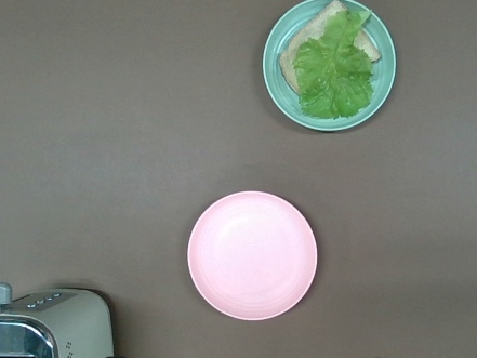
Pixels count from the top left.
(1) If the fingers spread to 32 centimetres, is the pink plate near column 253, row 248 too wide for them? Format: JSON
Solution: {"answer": false}
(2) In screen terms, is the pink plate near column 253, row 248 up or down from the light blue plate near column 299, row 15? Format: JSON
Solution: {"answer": "down"}
